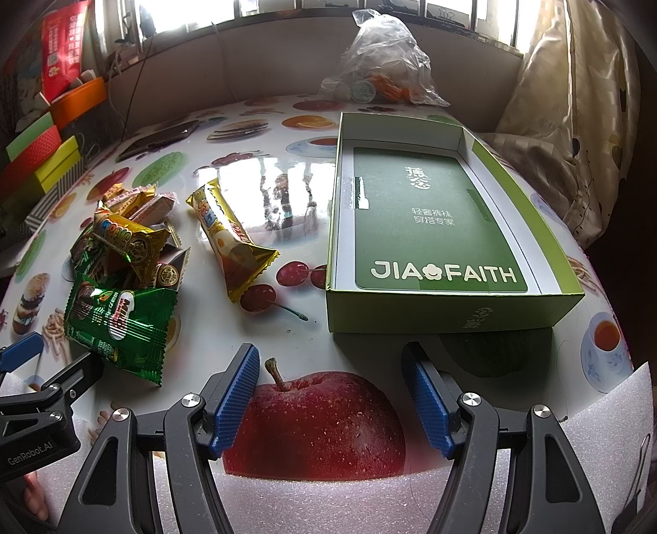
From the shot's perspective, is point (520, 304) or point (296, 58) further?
point (296, 58)

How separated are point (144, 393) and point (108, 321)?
4.7cm

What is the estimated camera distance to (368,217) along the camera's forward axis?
184mm

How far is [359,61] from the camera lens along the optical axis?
36.4 centimetres

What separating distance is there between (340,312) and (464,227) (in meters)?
0.127

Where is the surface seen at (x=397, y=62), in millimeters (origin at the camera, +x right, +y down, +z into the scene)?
(120, -359, 340)

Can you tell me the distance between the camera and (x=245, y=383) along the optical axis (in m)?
0.096

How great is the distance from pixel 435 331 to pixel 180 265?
0.147 m

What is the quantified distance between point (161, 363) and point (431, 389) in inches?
5.04

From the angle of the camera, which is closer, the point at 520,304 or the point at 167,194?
the point at 520,304

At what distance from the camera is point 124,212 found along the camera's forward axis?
184 millimetres

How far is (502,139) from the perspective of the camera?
46.4cm

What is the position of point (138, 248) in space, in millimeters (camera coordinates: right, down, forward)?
(-116, -13, 128)

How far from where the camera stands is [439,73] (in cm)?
46.0

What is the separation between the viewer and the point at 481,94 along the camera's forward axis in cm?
48.0

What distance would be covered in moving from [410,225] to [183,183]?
23.1 centimetres

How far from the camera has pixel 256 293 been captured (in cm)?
14.6

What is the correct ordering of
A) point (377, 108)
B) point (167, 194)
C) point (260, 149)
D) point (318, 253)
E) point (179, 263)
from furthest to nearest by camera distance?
point (377, 108), point (260, 149), point (167, 194), point (318, 253), point (179, 263)

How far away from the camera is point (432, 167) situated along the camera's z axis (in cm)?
23.8

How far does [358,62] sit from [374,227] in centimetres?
39.9

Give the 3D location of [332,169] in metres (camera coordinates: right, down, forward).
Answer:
(0.004, -0.094, 0.237)

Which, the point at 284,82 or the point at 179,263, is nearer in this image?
the point at 179,263

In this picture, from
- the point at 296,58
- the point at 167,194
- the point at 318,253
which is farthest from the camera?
the point at 296,58
